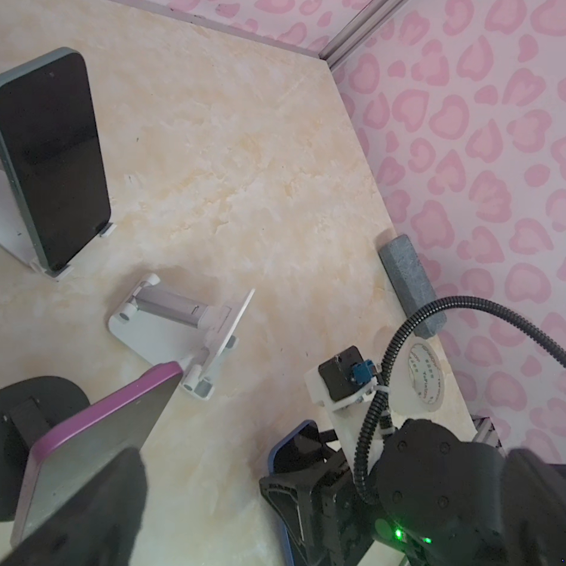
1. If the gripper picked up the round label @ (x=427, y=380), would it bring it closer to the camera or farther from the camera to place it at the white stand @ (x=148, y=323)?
closer
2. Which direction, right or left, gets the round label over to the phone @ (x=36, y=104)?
left
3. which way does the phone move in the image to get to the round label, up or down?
down
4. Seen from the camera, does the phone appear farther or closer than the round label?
closer
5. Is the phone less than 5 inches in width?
yes
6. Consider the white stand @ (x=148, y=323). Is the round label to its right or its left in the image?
right
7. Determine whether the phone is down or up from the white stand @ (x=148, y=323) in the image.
up
